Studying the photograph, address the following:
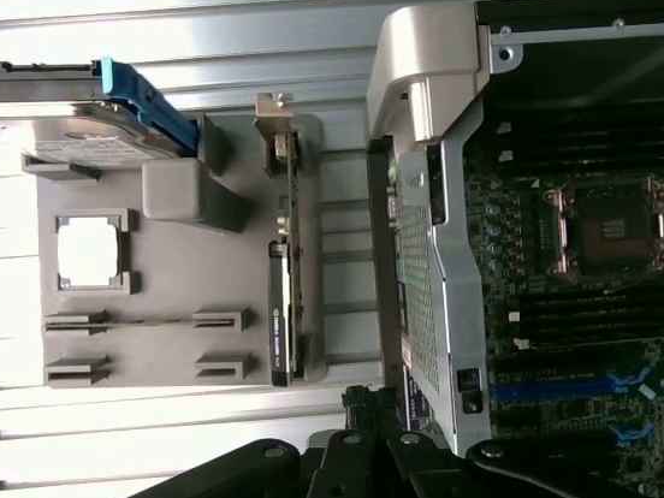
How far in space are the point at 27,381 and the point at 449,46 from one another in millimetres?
391

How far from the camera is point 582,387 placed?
0.348 meters

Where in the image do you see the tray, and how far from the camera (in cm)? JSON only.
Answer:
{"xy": [167, 288], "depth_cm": 36.7}

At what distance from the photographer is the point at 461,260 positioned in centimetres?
20.9

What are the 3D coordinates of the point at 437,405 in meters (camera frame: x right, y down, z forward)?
(0.053, 0.079, 0.233)

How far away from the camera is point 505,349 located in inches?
13.72

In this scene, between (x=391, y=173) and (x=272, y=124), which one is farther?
(x=391, y=173)

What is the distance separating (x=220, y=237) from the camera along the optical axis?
0.367m

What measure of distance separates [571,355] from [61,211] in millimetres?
396

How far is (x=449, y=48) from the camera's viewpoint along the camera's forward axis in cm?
20.2

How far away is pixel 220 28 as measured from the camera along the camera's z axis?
0.375 metres

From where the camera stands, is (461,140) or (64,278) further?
(64,278)

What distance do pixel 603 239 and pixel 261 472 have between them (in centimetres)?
34.0

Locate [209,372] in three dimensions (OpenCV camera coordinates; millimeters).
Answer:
(-90, 91, 348)

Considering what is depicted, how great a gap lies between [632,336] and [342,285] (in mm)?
221

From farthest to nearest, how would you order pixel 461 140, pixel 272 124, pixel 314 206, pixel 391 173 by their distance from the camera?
pixel 314 206 > pixel 391 173 > pixel 272 124 > pixel 461 140

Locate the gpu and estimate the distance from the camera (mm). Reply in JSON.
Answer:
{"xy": [284, 274], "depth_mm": 290}

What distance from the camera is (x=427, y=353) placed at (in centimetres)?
25.0

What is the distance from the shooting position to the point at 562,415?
35.0cm
